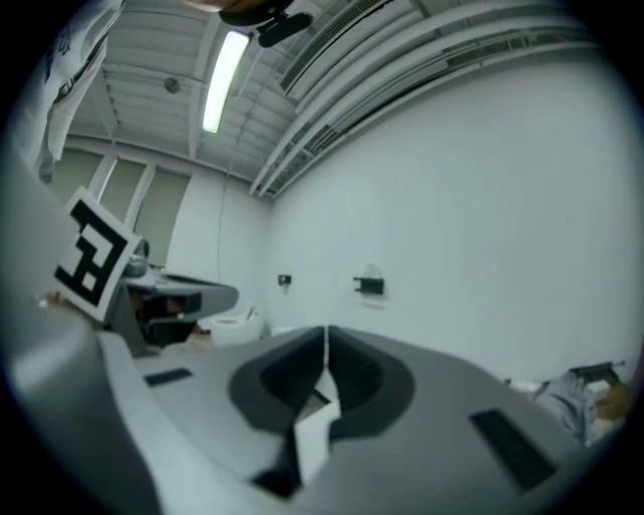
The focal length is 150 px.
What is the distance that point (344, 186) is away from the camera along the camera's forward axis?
1.32m

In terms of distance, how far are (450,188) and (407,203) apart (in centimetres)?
26.4

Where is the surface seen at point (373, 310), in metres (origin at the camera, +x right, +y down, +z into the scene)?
(0.292, 0.356, 0.879)

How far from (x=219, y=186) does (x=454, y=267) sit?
11.001 ft

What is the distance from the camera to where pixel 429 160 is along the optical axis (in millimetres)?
749

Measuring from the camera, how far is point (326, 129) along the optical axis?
4.648ft

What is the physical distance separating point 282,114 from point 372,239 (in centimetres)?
189.6

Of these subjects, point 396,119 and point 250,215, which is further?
point 250,215

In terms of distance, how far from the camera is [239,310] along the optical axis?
2293 mm

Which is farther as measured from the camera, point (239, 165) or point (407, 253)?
point (239, 165)

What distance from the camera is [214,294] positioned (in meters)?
0.12

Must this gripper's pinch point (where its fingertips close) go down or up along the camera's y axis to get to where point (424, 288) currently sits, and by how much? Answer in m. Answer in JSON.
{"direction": "down", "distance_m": 0.127}

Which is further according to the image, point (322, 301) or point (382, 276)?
point (322, 301)

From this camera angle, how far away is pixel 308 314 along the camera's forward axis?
1.36 metres

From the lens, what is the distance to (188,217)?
195.2cm

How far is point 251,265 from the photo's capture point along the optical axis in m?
2.53

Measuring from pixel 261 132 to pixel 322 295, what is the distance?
2.28 meters

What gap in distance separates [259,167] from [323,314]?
106.01 inches

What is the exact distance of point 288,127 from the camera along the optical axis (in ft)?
5.37

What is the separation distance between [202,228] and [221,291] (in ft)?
9.20

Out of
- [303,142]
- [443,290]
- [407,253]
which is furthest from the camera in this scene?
[303,142]

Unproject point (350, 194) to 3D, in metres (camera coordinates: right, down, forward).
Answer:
(0.205, -0.496, 1.232)

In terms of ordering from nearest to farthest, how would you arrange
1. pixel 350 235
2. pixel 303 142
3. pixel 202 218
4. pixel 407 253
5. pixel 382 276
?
pixel 407 253 < pixel 382 276 < pixel 350 235 < pixel 303 142 < pixel 202 218

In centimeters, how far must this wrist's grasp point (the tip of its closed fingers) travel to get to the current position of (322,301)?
120.0

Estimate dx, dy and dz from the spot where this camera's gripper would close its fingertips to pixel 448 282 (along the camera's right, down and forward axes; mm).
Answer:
(583, 86, 491)

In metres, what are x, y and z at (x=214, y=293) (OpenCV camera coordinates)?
(-0.104, 0.038, 0.120)

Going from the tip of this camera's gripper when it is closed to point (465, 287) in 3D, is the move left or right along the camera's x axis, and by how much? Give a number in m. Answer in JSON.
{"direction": "right", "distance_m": 0.633}
